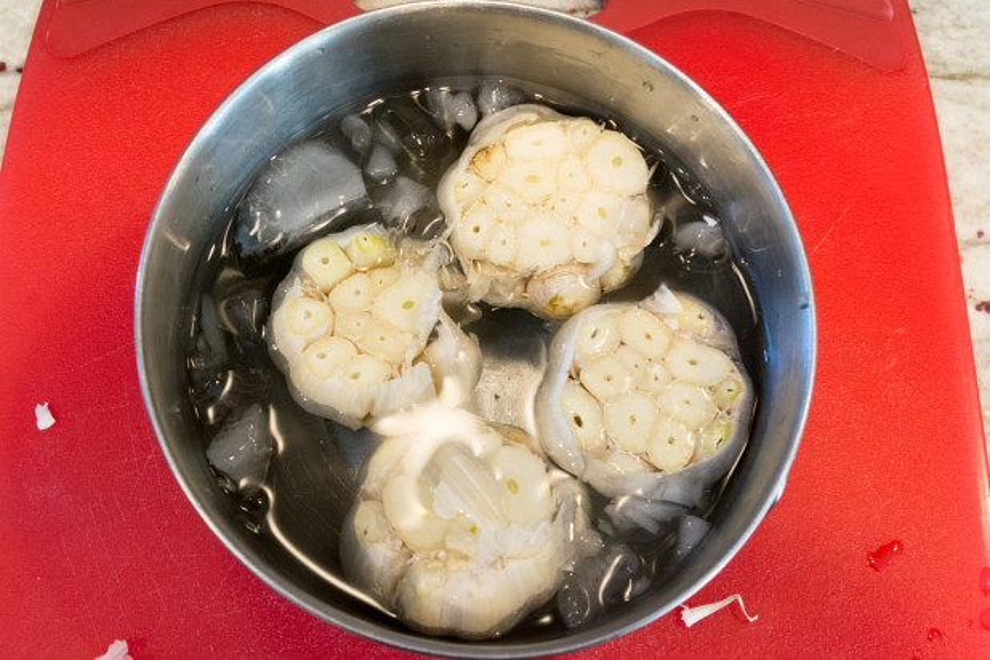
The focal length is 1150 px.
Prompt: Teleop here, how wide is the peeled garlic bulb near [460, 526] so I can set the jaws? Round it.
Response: It measures about 5 cm.

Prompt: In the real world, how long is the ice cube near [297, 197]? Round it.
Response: Around 4 cm, longest side.

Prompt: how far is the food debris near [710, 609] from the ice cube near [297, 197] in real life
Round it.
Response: I'd say 16 cm.

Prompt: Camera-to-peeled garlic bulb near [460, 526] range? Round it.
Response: 28 cm, roughly.

